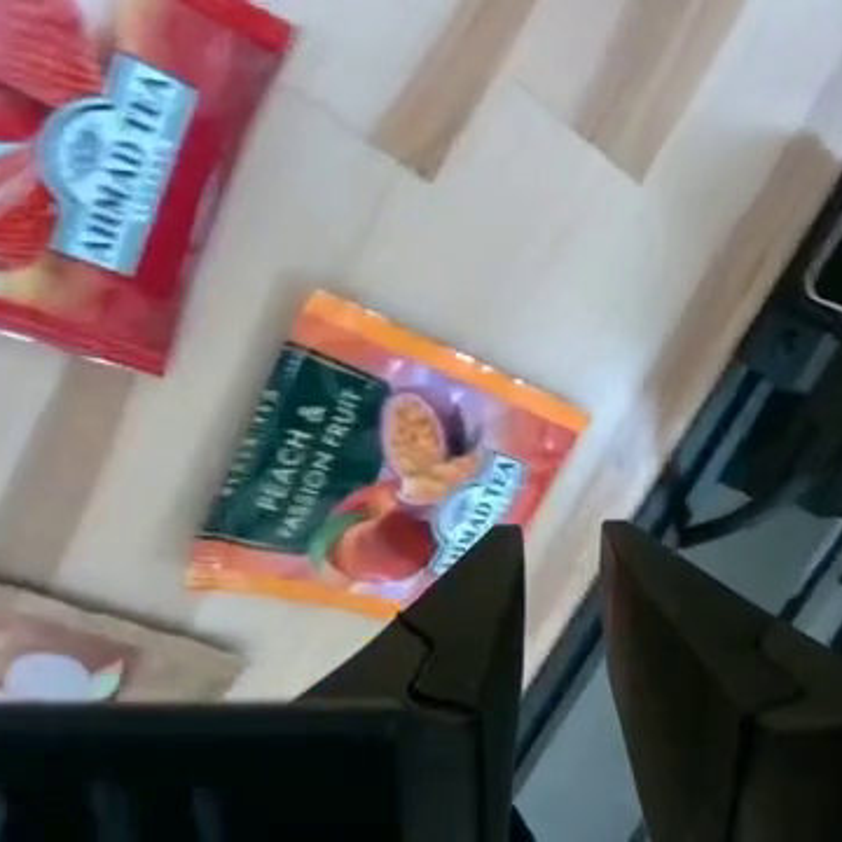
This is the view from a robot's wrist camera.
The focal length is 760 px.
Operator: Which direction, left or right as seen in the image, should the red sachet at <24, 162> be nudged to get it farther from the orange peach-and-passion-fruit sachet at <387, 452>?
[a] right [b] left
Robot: [b]
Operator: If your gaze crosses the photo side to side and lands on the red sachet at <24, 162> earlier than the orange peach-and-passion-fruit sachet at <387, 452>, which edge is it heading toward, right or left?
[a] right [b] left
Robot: [a]
